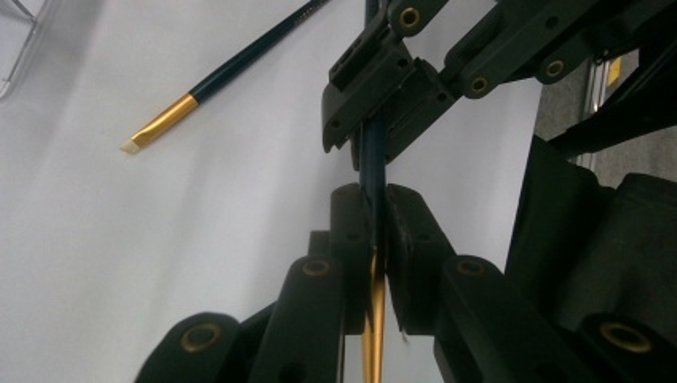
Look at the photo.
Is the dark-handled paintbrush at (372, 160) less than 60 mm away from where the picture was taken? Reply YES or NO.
NO.
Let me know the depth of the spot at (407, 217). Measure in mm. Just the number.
87
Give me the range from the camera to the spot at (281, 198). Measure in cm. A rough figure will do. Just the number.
19
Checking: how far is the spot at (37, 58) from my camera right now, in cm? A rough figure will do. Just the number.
16
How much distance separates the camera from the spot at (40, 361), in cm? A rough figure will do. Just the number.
15
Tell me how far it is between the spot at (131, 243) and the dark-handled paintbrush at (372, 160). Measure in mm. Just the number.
130
